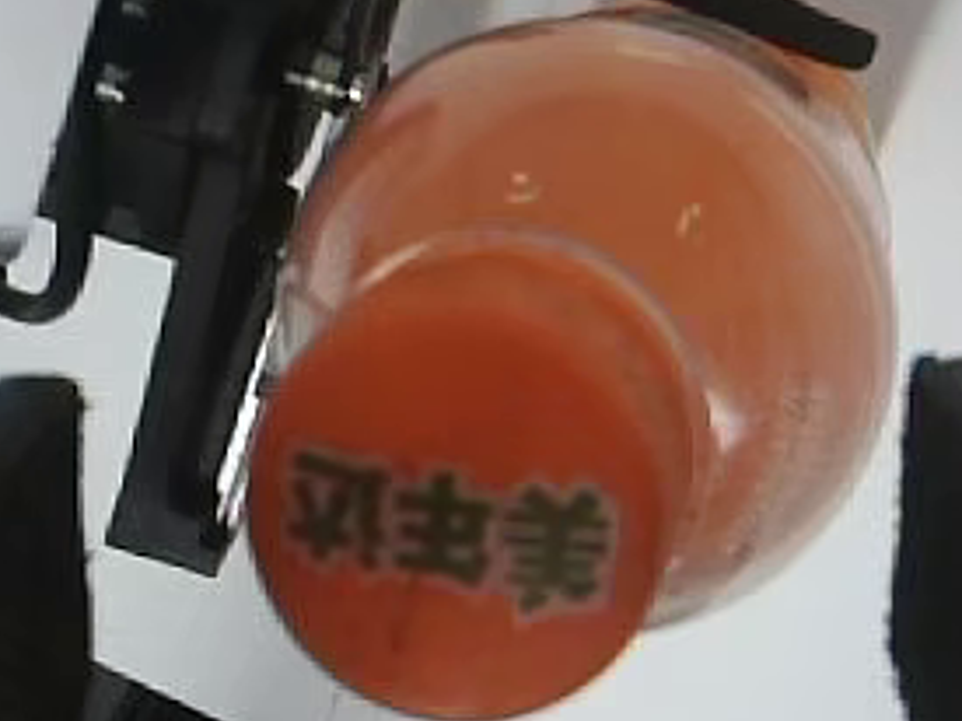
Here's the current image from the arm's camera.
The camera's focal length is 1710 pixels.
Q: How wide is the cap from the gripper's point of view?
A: 2.8 cm
